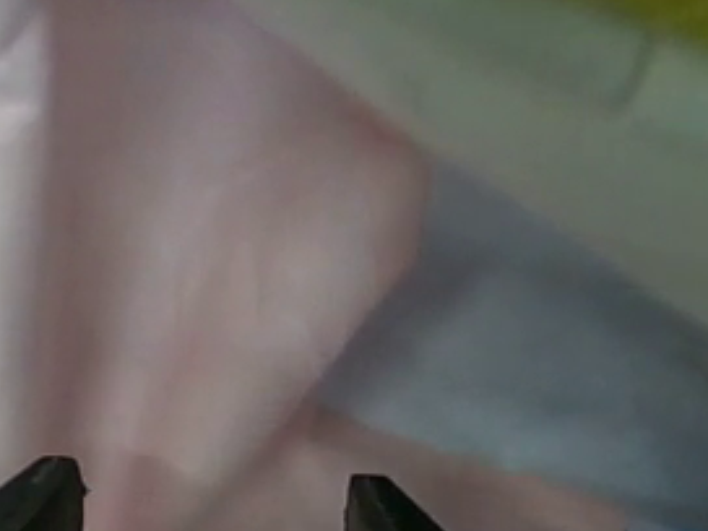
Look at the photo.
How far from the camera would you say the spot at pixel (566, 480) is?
20.3 centimeters.

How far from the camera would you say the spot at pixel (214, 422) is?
18.7 centimeters.

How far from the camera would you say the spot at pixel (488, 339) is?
20.5 centimeters.

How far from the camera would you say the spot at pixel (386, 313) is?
20.3 centimeters.

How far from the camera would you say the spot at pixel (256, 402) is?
18.8 centimeters.

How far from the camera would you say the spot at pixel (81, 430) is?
18.3 centimeters.

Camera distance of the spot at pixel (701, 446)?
20.6 centimeters.

